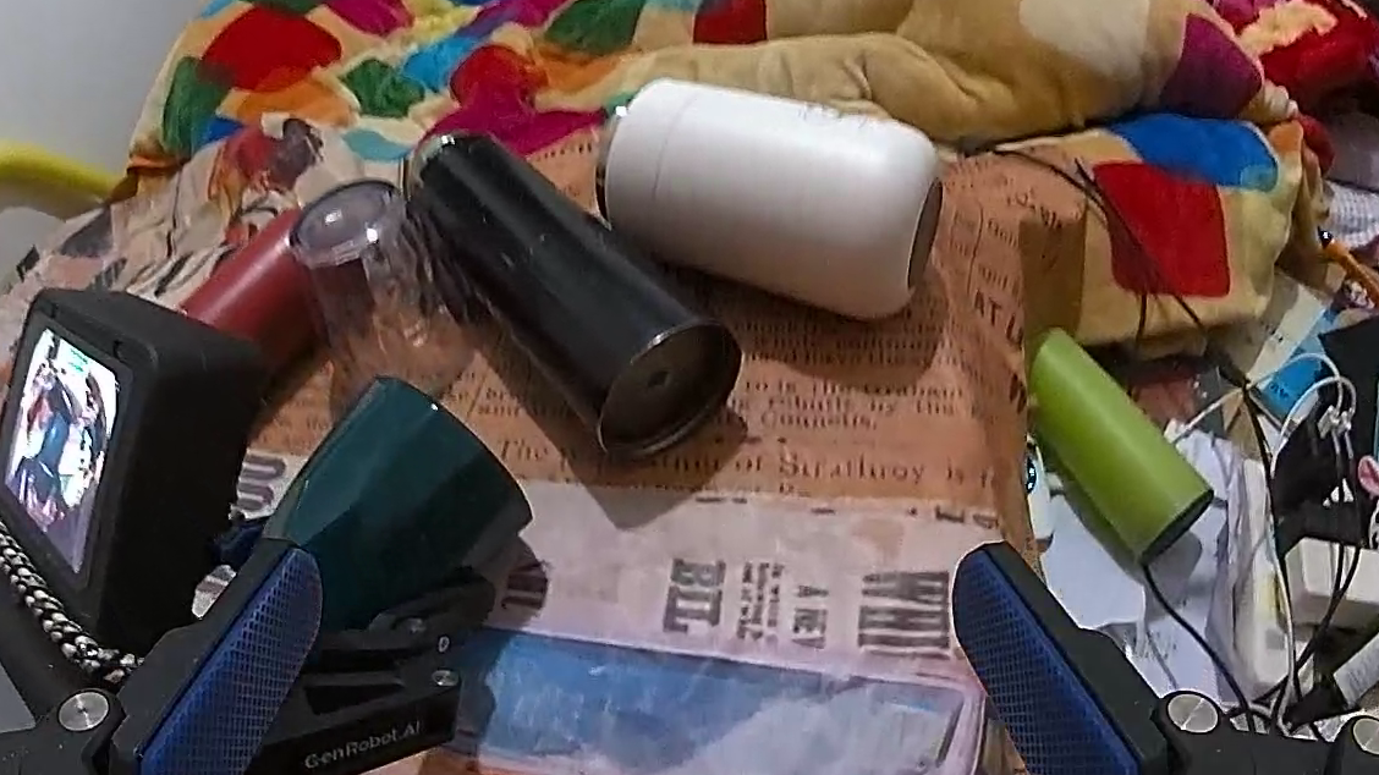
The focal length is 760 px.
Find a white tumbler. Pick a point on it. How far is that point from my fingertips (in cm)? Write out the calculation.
Where the fingertips would meet: at (634, 550), depth ≈ 12.9 cm
White tumbler: at (785, 196), depth ≈ 28.5 cm
Forward = object depth − fingertip depth = 28.5 − 12.9 = 15.6 cm
Right of the fingertips ≈ 6.0 cm
Down from the fingertips ≈ -9.3 cm
Total distance = √(forward² + right² + down²) = √(15.6² + 6.0² + (-9.3)²) = 19.1 cm
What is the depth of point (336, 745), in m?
0.14
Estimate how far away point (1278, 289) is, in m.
0.52
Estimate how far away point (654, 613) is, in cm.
24.9
